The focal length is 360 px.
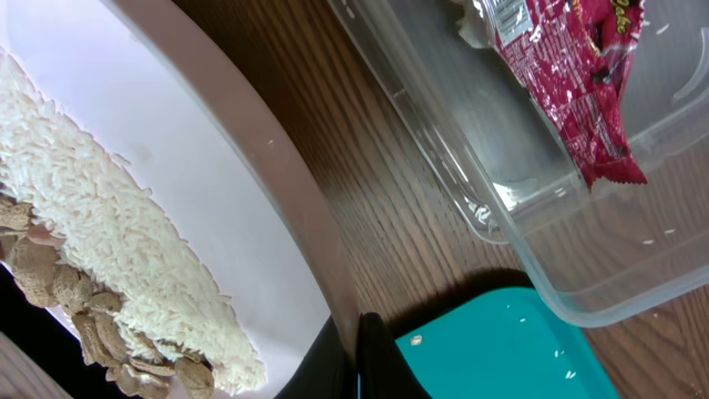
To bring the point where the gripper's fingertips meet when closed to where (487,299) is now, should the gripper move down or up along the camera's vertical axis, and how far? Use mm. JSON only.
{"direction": "down", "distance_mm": 35}

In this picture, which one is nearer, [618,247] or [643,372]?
[618,247]

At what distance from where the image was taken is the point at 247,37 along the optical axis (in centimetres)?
20.6

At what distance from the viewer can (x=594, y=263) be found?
0.803ft

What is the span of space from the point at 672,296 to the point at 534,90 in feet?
0.357

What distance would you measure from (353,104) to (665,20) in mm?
180

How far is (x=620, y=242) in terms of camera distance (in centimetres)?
24.0

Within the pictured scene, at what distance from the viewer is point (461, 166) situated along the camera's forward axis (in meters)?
0.224

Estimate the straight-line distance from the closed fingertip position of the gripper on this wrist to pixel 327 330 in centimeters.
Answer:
1.9

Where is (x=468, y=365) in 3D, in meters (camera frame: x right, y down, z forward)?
(0.083, 0.121, 0.264)

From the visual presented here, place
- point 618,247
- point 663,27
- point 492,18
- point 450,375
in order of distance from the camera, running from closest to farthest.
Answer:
point 492,18
point 663,27
point 618,247
point 450,375

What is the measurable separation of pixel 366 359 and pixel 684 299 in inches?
11.74

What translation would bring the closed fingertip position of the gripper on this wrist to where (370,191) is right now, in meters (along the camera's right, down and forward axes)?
(0.011, -0.040, 0.136)

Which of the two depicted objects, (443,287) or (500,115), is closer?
(500,115)

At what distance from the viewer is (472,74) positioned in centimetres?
21.0

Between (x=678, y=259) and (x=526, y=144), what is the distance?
0.338ft

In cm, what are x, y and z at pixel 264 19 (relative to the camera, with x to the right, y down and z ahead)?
(-5.2, -10.3, 20.3)

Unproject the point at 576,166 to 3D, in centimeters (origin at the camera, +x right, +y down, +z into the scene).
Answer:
(11.8, -1.8, 19.1)

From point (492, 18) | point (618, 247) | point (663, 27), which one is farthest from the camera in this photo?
point (618, 247)

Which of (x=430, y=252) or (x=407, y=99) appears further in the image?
(x=430, y=252)

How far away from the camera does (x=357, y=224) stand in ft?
0.780

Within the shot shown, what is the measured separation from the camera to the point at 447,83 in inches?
8.30

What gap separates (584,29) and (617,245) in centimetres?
15.0

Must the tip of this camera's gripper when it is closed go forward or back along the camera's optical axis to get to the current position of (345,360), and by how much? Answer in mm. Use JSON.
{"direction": "back", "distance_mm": 23}

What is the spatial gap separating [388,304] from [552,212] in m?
0.126

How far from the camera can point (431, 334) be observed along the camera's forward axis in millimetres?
257

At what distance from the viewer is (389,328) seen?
25.9cm
